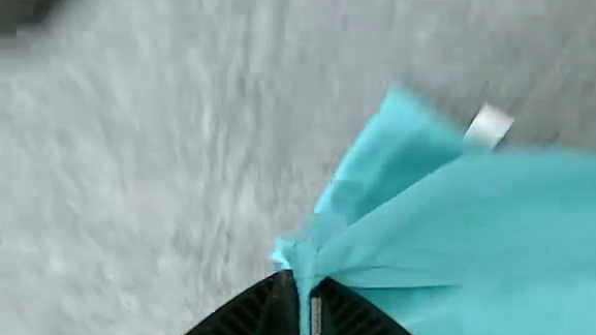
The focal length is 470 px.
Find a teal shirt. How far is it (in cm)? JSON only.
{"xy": [496, 244], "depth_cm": 16.2}
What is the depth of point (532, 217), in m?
0.159
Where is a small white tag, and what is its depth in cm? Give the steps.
Position in the image: (488, 127)
Edge pixels: (473, 118), (504, 137)
Size in pixels = sqrt((504 - 473)^2 + (137 - 118)^2) = 36 px
Real size ≈ 1.5 cm
Depth = focal length * real size / size in pixels = 470 * 1.5 / 36 = 19.6 cm
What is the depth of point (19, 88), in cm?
19.1
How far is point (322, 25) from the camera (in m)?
0.177
